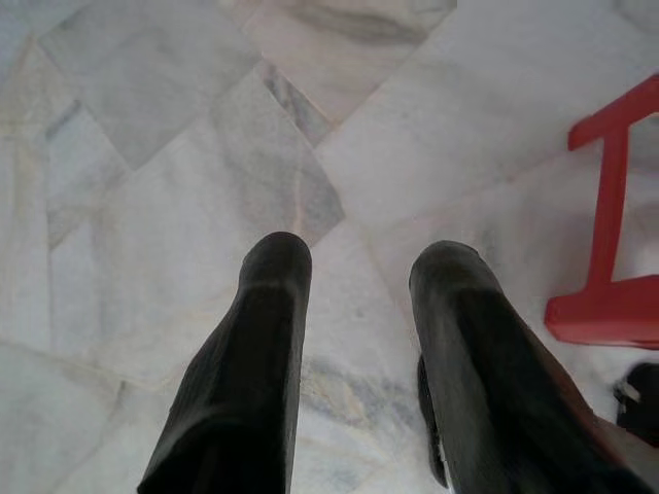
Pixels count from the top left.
pixel (411, 427) distance from lens (meters) ... 0.62
spatial distance pixel (411, 427) to the marble floor at (155, 154) (meters) ... 0.63
line length pixel (42, 329) to pixel (609, 235) (meters) ... 0.90
